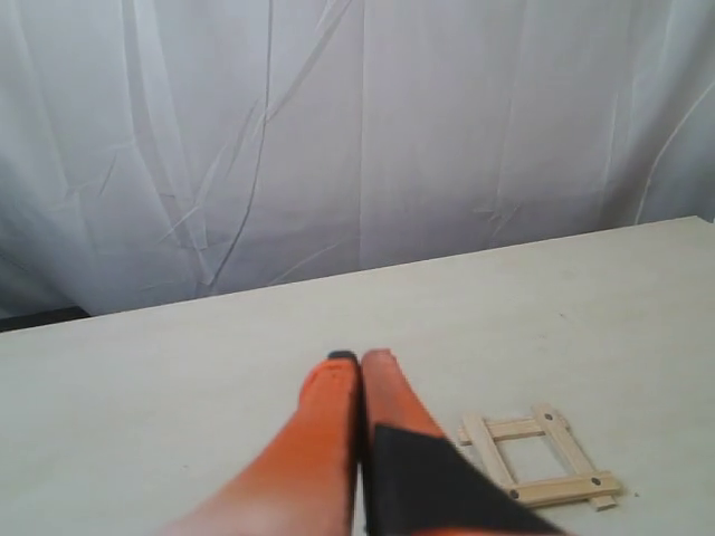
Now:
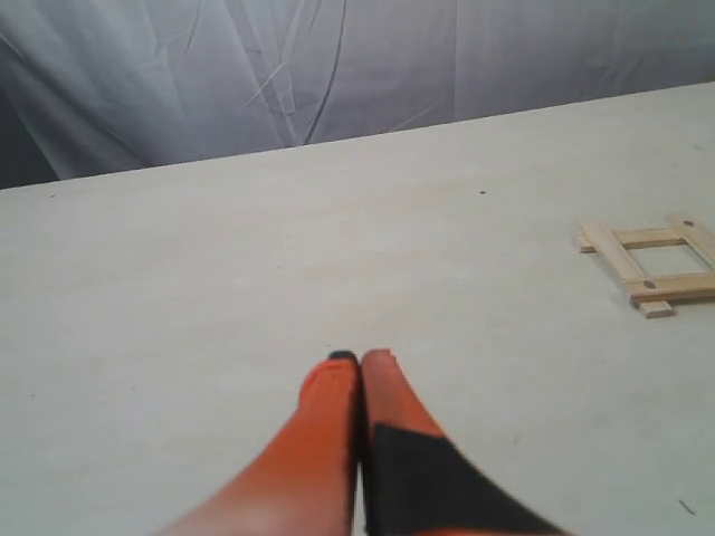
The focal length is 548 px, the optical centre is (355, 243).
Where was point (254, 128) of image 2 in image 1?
[165, 263]
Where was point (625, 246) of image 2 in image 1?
[495, 440]
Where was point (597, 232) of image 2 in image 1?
[474, 427]
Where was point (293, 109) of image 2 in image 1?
[205, 246]
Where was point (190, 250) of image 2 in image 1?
[92, 443]
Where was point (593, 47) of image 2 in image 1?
[480, 196]
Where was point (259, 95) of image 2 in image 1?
[171, 233]
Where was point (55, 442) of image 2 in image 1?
out of view
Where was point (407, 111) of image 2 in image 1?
[315, 246]
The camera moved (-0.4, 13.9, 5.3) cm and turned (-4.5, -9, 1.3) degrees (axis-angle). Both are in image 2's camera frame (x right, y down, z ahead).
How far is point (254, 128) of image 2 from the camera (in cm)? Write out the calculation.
Match in image 1: (165, 263)
Lens distortion: small
With the camera's turn undone = (165, 263) rotated by (4.5, 9, -1.3) degrees = (257, 223)
Shift in y = 223 - 128 = 95 px
Pixels from centre = 223 - 243 = -20 px
Depth = (focal length * move down - pixels from centre * move ahead) / shift = (548 * 13.9 - (-20) * 5.3) / 95 = (7617.2 - (-106)) / 95 = 7723.2 / 95 = 81.3 cm
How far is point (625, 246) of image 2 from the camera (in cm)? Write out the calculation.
Match in image 1: (495, 440)
Lens distortion: small
With the camera's turn undone = (495, 440) rotated by (4.5, 9, -1.3) degrees = (591, 398)
Shift in y = 398 - 246 = 152 px
Pixels from centre = 398 - 243 = 155 px
Depth = (focal length * move down - pixels from centre * move ahead) / shift = (548 * 13.9 - 155 * 5.3) / 152 = (7617.2 - 821.5) / 152 = 6795.7 / 152 = 44.7 cm
